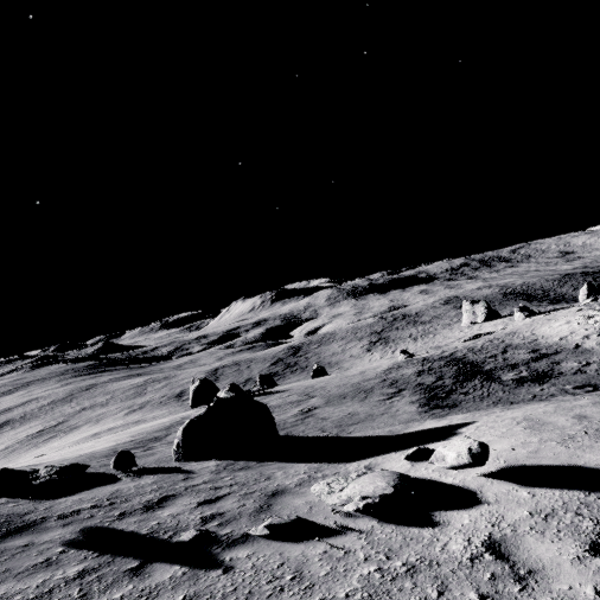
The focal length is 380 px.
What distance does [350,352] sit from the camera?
72363 millimetres

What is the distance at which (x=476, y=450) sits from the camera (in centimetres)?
541

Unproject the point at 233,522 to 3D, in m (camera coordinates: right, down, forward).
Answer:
(-1.02, 3.46, 5.74)

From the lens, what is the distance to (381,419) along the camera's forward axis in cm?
1422

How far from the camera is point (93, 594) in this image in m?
4.01

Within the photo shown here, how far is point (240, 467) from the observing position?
927cm

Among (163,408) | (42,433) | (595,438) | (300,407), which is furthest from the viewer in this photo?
(42,433)

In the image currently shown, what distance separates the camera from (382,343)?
74.0m

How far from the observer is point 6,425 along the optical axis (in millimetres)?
76086

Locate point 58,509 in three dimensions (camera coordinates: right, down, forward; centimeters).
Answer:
(-451, 397, 707)

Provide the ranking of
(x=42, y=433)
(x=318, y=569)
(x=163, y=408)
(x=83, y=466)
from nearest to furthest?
(x=318, y=569) → (x=83, y=466) → (x=163, y=408) → (x=42, y=433)

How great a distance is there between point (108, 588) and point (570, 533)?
511 centimetres

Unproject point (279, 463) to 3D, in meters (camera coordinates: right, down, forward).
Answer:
(-0.51, 4.18, 9.45)

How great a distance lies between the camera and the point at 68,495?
8175 mm

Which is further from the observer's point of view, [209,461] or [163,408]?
[163,408]

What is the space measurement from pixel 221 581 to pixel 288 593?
2.73ft

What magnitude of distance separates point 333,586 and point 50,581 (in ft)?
10.9

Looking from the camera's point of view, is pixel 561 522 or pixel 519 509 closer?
pixel 561 522

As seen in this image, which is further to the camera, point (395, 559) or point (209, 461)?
point (209, 461)

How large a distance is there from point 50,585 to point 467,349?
31.3m

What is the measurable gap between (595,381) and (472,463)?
50.7 ft

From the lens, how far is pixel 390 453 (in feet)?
28.5

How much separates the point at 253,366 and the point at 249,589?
74.5m
